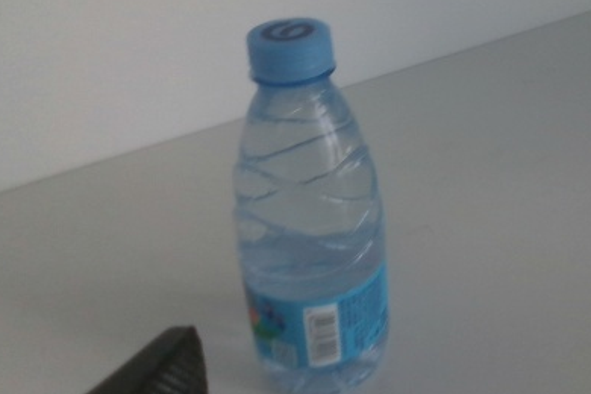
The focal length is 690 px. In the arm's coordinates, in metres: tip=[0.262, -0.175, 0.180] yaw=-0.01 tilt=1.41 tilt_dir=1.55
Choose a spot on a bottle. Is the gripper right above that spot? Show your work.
Bottle: at (322, 334)
Where the gripper would land: below the image
Offset right in the image ≈ -0.032 m
Offset up in the image ≈ 0.144 m
Image right, in the arm's axes = (cos(yaw), sin(yaw)) = (cos(-0.01), sin(-0.01)) = (1.000, -0.010)
Image up, in the arm's axes = (-sin(yaw), cos(yaw)) = (0.010, 1.000)
Move = offset right × image right + offset up × image up = -0.032 × (1.000, -0.010) + 0.144 × (0.010, 1.000) = (-0.031, 0.144) m
New position = tip + move = (0.262, -0.175) + (-0.031, 0.144) = (0.231, -0.031) m
Length of the move = √((-0.031)² + 0.144²) = 0.147 m
Lined up (within 0.02 m)? 0.147 ≥ 0.02, so no
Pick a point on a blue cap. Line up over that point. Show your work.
Blue cap: at (288, 43)
Where the gripper would land: below the image
Offset right in the image ≈ -0.040 m
Offset up in the image ≈ 0.156 m
Image right, in the arm's axes = (cos(yaw), sin(yaw)) = (cos(-0.01), sin(-0.01)) = (1.000, -0.010)
Image up, in the arm's axes = (-sin(yaw), cos(yaw)) = (0.010, 1.000)
Move = offset right × image right + offset up × image up = -0.040 × (1.000, -0.010) + 0.156 × (0.010, 1.000) = (-0.038, 0.156) m
New position = tip + move = (0.262, -0.175) + (-0.038, 0.156) = (0.224, -0.019) m
Length of the move = √((-0.038)² + 0.156²) = 0.161 m
Lined up before moving (within 0.02 m)? 0.161 ≥ 0.02, so no
